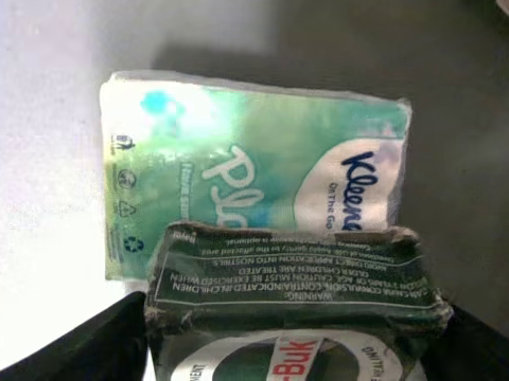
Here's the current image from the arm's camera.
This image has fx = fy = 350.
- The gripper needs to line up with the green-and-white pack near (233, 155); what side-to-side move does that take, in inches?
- Approximately 0.4 in left.
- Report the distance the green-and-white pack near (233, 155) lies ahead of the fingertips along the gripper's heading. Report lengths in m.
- Something like 0.007 m.
